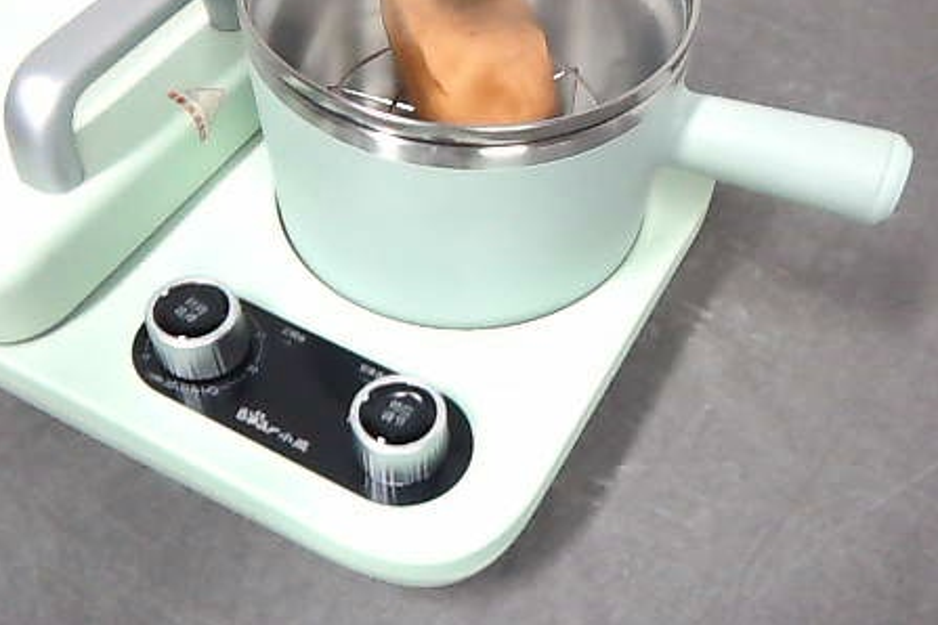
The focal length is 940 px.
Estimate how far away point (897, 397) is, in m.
0.417
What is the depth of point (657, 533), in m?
0.378
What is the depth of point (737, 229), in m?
0.468
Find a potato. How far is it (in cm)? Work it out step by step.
Location: (466, 55)
Edges: (391, 41), (546, 41)
Size in the image = 546 - 391 = 155 px
True size ~ 5.7 cm
Distance from the camera = focal length * true size / size in the image = 940 * 5.7 / 155 = 34.6 cm
